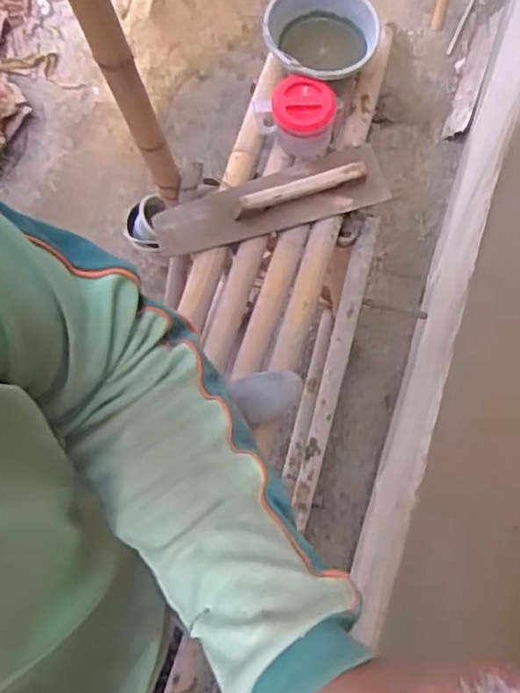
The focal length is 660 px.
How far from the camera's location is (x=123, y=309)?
1.177ft

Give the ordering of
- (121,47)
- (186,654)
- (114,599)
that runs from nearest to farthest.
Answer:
(114,599), (121,47), (186,654)

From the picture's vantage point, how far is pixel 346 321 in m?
1.698

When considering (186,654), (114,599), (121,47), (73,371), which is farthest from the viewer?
(186,654)

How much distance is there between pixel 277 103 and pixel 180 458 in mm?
1230

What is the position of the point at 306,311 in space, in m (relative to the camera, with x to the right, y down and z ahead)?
(0.119, -0.084, 1.528)

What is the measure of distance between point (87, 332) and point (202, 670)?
121.7cm

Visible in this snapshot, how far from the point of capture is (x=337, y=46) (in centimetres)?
148.8

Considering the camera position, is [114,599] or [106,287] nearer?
[106,287]

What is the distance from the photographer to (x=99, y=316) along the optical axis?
349 millimetres

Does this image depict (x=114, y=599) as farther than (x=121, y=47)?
No

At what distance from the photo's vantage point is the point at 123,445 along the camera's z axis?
352 mm

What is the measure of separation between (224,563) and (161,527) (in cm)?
4.0

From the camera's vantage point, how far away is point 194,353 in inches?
14.72

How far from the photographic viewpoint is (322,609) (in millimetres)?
306

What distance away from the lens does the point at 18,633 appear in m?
0.289

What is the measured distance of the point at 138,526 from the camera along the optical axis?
353mm

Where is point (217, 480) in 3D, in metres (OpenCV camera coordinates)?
(-0.019, 0.068, 0.342)

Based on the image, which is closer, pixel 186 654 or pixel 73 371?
pixel 73 371

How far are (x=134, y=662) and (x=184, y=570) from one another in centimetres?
17.2

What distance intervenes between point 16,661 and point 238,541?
102 mm

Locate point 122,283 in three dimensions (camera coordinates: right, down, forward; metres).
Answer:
(-0.069, -0.033, 0.358)

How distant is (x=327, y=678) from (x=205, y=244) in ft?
4.302
